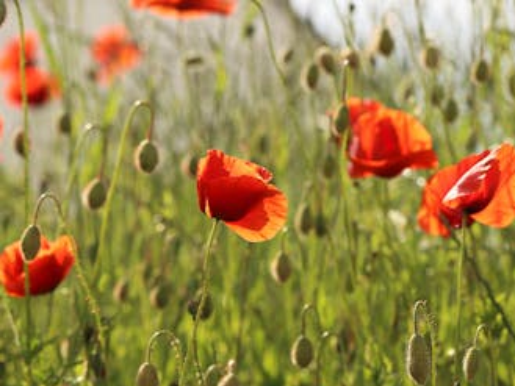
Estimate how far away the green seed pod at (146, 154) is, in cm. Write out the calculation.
Edges: (147, 139), (147, 174)
Physical size ~ 2.1 cm
Size in pixels = 174 - 139 = 35 px
Focal length ~ 2620 px
Depth = focal length * physical size / size in pixels = 2620 * 2.1 / 35 = 157.2 cm
